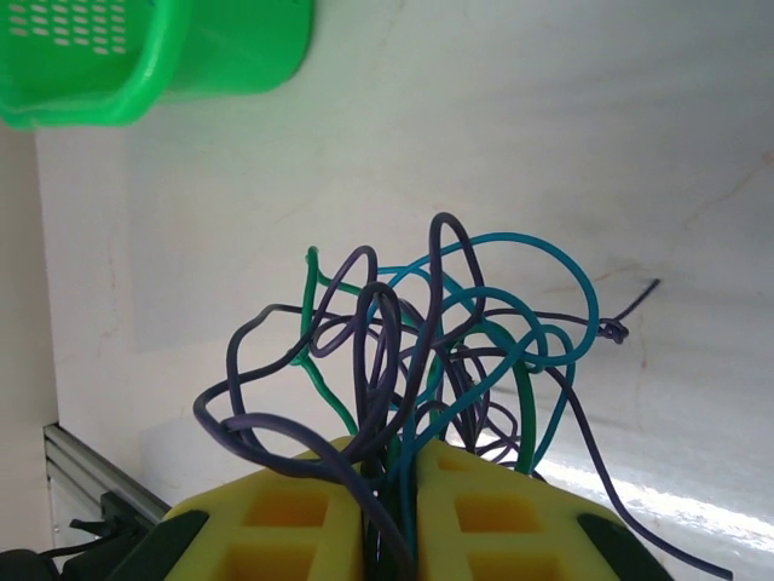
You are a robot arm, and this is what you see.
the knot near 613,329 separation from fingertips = 12 centimetres
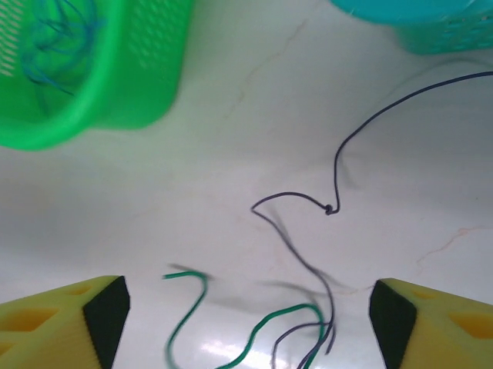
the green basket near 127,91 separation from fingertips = 15 centimetres
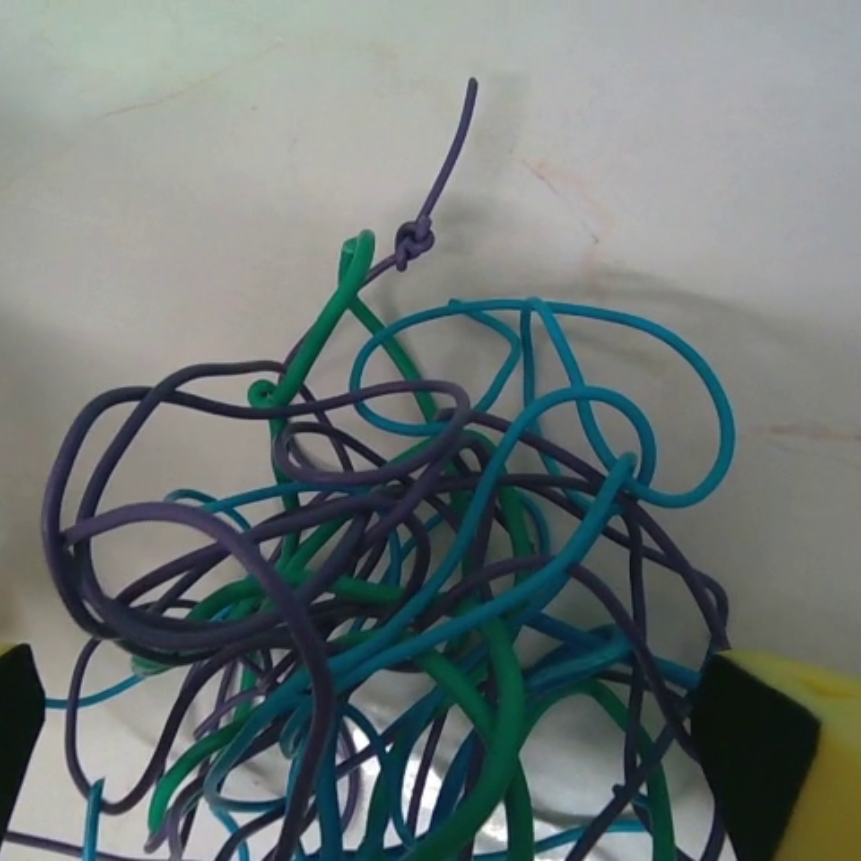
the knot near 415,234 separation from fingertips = 9 centimetres
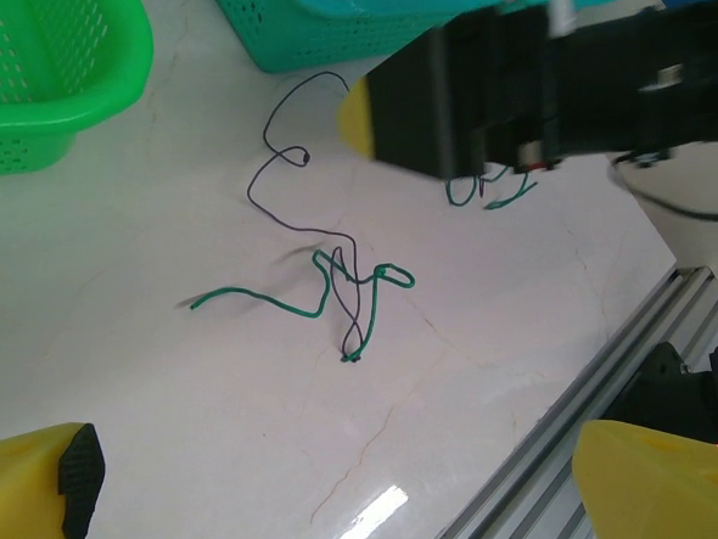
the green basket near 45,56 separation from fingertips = 32 centimetres
